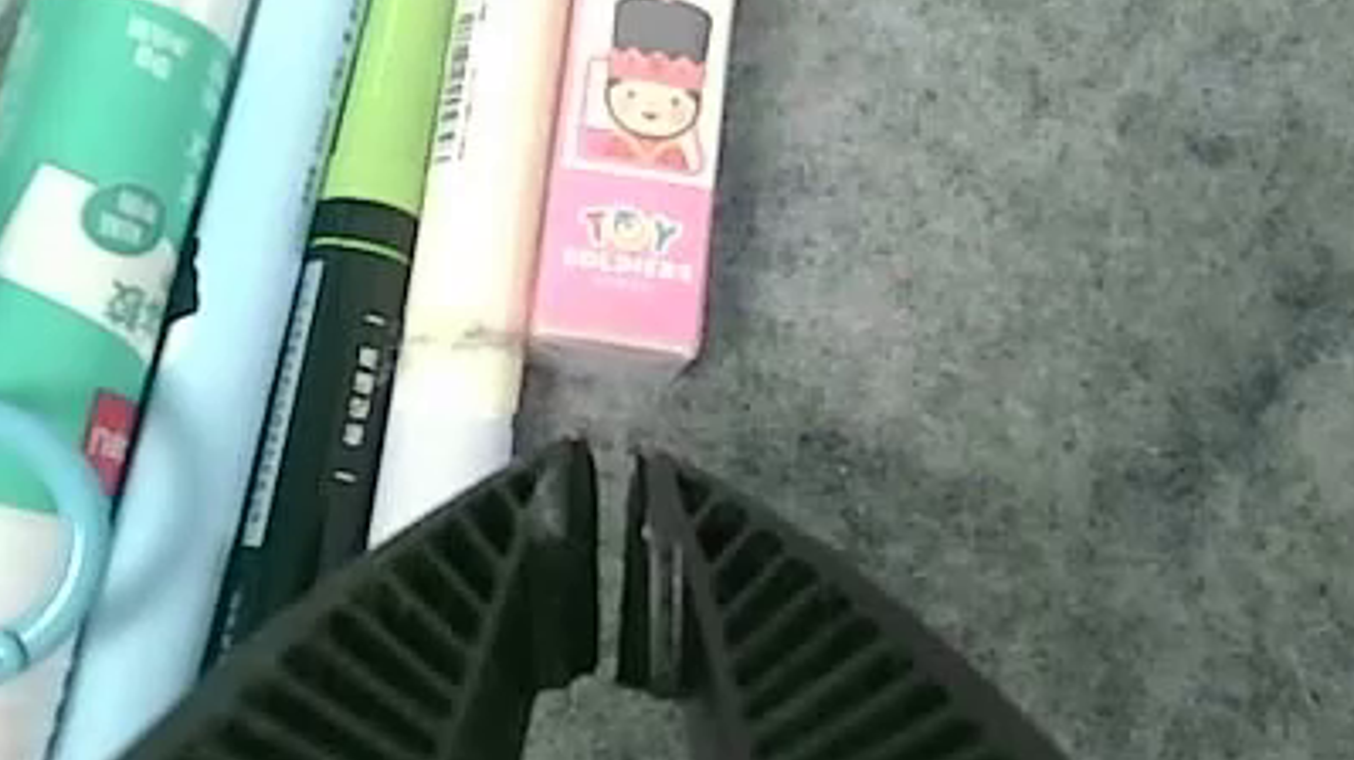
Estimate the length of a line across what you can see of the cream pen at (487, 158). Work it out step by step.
Real span ≈ 1.1 cm
Edge pixels: (433, 150), (547, 168)
Span in the image = √((547 − 433)² + (168 − 150)²) = 115 px
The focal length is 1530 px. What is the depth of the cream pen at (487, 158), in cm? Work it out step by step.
Distance = focal length × real span / span in the image = 1530 × 1.1 / 115 = 14.6 cm
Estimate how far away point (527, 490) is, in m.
0.124
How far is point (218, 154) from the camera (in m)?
0.149
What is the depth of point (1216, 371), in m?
0.168
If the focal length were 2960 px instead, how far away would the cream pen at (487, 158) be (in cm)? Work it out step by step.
Distance = focal length × real span / span in the image = 2960 × 1.1 / 115 = 28.3 cm
